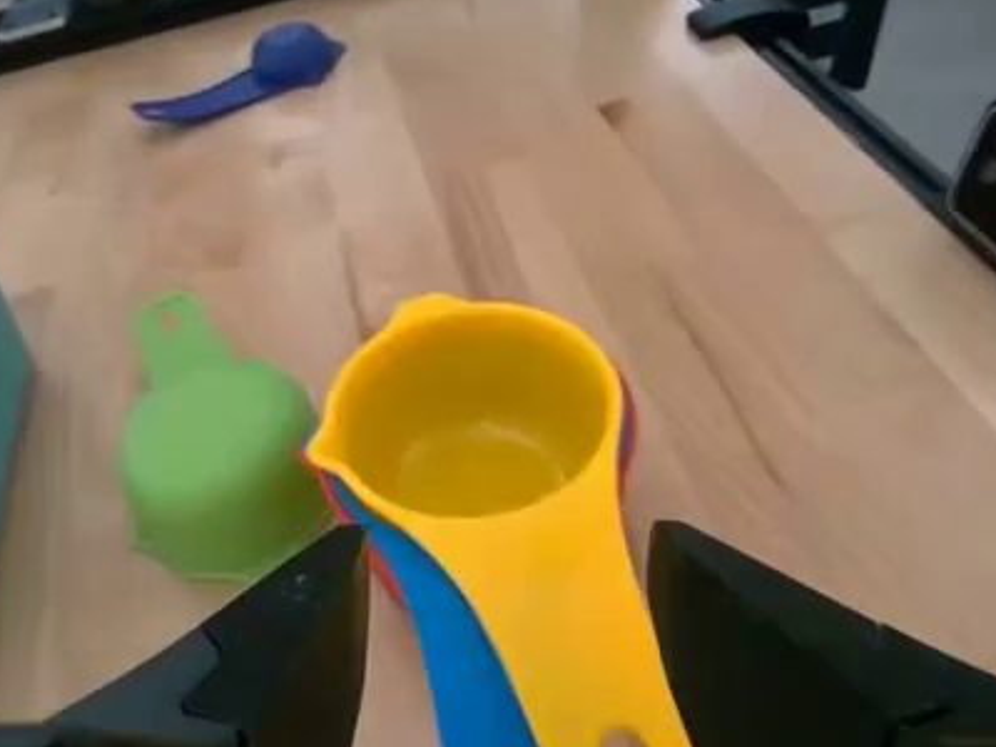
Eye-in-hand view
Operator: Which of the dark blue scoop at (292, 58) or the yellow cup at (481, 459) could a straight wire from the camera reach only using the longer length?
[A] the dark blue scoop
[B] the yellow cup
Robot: [A] the dark blue scoop
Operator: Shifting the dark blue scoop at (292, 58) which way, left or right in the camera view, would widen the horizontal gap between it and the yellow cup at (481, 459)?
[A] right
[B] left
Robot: [B] left
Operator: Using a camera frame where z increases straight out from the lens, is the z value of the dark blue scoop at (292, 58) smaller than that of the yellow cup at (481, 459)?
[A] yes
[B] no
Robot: [B] no
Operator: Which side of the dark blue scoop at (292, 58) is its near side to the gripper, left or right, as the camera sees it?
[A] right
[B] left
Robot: [A] right
